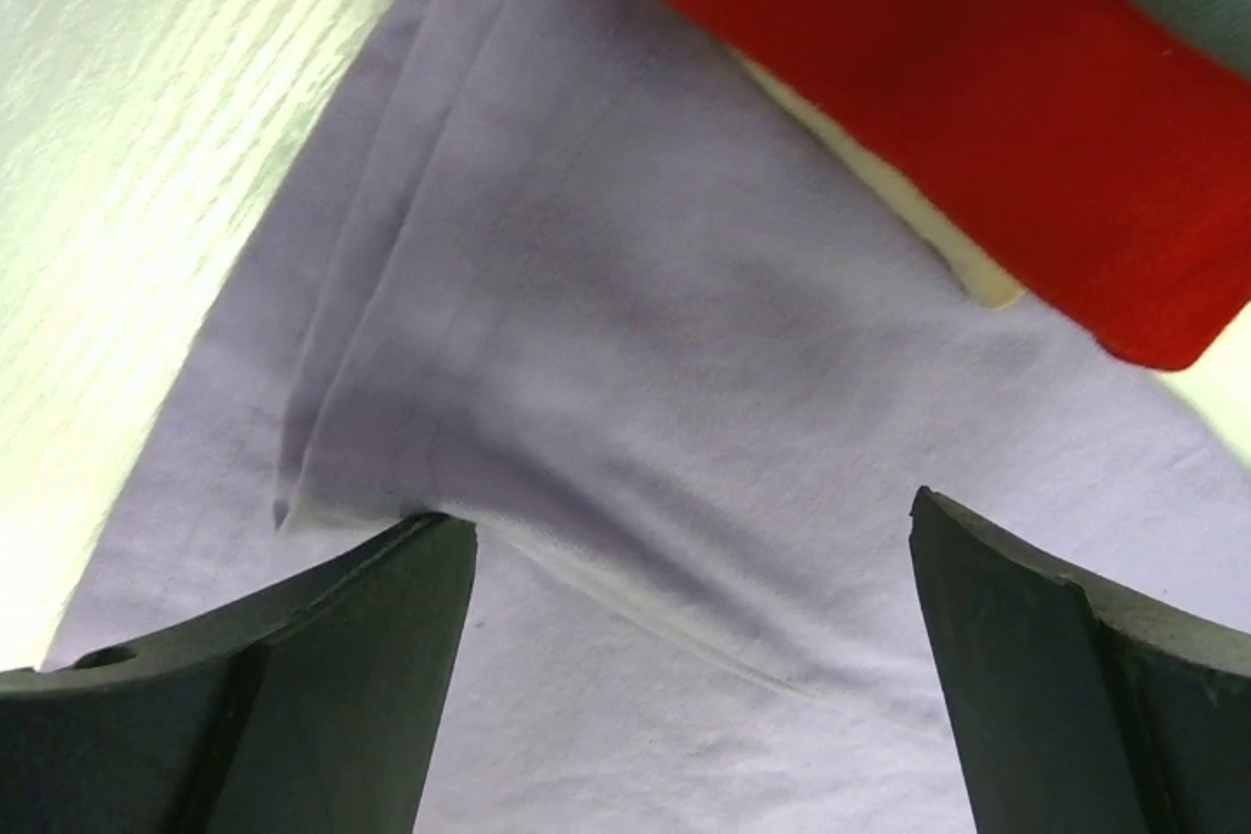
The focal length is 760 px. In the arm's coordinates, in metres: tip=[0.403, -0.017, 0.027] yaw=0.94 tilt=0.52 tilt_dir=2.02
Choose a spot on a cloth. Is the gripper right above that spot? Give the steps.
Cloth: at (652, 357)
Going straight down, the gripper lands at: (677, 479)
Offset right in the picture ~ -0.005 m
Offset up in the picture ~ 0.029 m
Picture right, in the arm's axes = (cos(yaw), sin(yaw)) = (cos(0.94), sin(0.94)) = (0.590, 0.808)
Picture up, in the arm's axes = (-sin(yaw), cos(yaw)) = (-0.808, 0.590)
Move = offset right * picture right + offset up * picture up = -0.005 * (0.590, 0.808) + 0.029 * (-0.808, 0.590) = (-0.026, 0.013) m
New position = tip + move = (0.403, -0.017) + (-0.026, 0.013) = (0.377, -0.004) m
Distance to move = sqrt((-0.026)**2 + 0.013**2) = 0.029 m
Lined up (within 0.02 m)? 0.029 >= 0.02, so no
